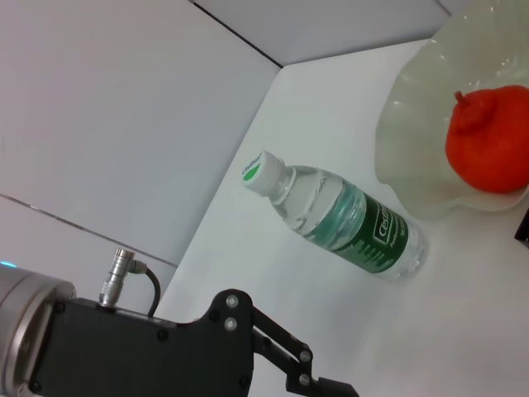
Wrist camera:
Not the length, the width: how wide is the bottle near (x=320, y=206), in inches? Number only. 2
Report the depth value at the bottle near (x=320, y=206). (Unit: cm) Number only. 39
